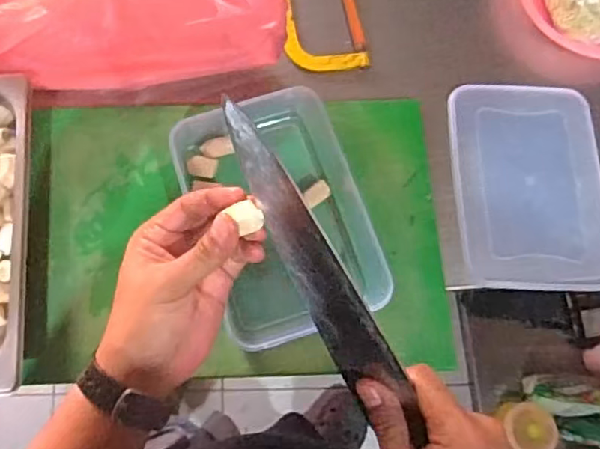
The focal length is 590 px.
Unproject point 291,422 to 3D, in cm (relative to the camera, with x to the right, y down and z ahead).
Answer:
(-1.4, 19.0, 61.5)

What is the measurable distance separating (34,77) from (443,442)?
1.734 feet

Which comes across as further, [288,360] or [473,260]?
[473,260]

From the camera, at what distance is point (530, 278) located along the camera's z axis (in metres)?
0.683

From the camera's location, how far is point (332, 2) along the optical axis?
2.356 feet

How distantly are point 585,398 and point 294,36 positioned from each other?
948 mm

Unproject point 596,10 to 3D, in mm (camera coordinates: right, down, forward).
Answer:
(332, -248, 693)

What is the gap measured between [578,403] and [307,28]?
0.933 metres

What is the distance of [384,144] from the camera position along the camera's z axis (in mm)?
694

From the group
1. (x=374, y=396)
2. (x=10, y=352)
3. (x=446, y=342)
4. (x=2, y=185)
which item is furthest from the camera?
(x=446, y=342)

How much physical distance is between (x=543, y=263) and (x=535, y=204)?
6.7cm

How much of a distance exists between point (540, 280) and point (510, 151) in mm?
147

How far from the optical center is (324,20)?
0.715 metres

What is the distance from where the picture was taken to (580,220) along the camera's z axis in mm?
701

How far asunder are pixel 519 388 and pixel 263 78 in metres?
1.023

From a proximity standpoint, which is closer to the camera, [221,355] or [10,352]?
[10,352]

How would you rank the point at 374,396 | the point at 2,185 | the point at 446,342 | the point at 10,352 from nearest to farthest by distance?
the point at 374,396, the point at 10,352, the point at 2,185, the point at 446,342

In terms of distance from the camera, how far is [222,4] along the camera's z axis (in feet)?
1.803

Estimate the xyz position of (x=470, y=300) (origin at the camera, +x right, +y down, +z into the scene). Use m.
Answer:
(0.367, 0.157, 1.406)

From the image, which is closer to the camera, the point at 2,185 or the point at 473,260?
the point at 2,185

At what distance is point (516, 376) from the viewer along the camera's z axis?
4.663ft

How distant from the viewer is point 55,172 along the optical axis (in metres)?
0.621

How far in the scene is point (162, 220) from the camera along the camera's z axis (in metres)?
0.404
